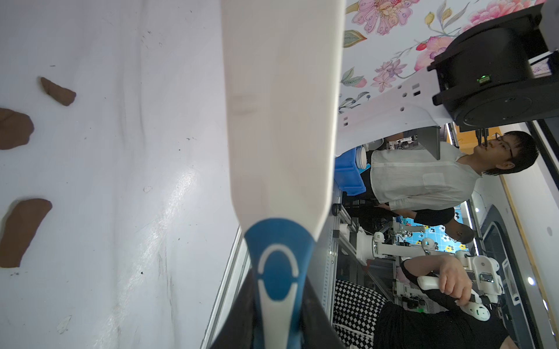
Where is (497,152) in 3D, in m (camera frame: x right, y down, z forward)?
(1.174, -0.088, 1.039)

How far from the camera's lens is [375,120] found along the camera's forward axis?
0.30 m

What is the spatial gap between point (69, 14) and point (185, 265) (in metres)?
0.31

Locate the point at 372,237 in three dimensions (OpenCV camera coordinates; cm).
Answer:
(48.1, 31.8, 98.3)

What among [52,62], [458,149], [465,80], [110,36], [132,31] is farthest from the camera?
[458,149]

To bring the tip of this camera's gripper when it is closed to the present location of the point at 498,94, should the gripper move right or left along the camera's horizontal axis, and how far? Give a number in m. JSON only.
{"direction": "right", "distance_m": 0.220}

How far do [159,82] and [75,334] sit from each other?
0.934ft

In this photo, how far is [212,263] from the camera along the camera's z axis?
12.80 inches

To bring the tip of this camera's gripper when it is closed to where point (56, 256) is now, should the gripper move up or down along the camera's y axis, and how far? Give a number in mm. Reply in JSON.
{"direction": "down", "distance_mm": 26}

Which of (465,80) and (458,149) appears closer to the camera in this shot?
(465,80)

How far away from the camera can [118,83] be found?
0.24 m

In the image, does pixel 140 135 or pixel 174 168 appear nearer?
pixel 140 135

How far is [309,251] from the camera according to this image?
0.202ft

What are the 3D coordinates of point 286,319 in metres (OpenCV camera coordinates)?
(0.003, 0.043, 0.061)

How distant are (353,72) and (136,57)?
0.56 metres

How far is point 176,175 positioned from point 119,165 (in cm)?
7.0

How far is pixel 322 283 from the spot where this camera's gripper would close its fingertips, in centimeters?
67.4

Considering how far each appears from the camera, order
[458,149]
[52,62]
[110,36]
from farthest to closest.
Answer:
[458,149], [110,36], [52,62]

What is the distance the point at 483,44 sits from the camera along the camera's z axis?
0.21m

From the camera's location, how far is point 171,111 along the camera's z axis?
0.29 meters

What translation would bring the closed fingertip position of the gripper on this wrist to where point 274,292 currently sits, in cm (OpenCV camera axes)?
(-0.1, -1.5, -3.4)

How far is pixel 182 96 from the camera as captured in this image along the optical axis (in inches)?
12.17

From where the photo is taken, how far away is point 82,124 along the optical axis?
0.21m

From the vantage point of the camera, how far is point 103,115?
0.738ft

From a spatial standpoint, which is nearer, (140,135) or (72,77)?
(72,77)

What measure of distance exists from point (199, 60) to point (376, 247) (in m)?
1.04

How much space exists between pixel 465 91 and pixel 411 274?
29.32 inches
